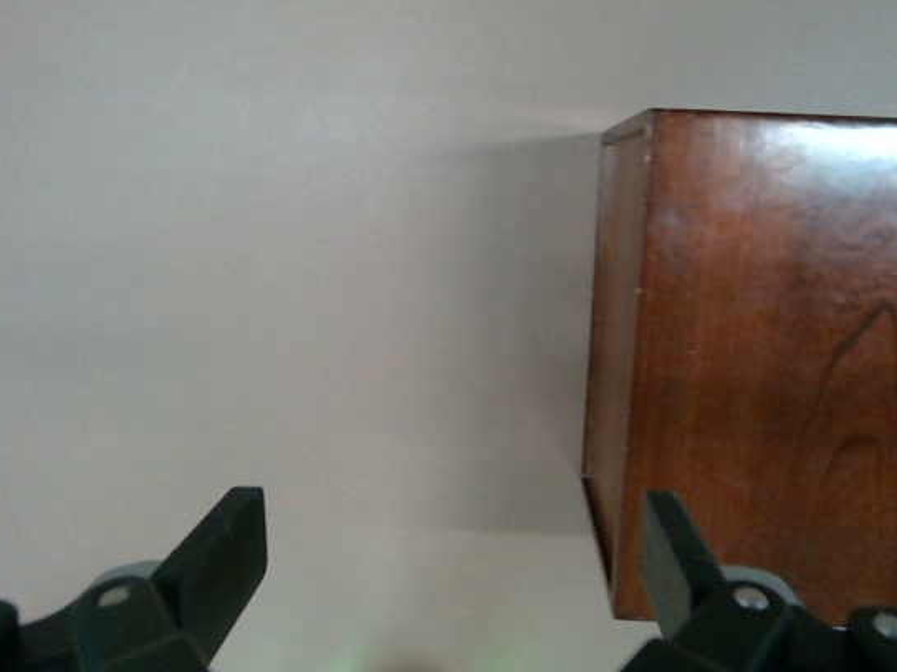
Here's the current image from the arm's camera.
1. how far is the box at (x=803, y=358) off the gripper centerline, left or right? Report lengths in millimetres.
Right 208 millimetres
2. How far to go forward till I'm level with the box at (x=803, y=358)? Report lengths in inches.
10 inches
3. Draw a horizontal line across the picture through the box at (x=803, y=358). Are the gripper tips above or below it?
Below
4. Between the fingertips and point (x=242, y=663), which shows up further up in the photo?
The fingertips
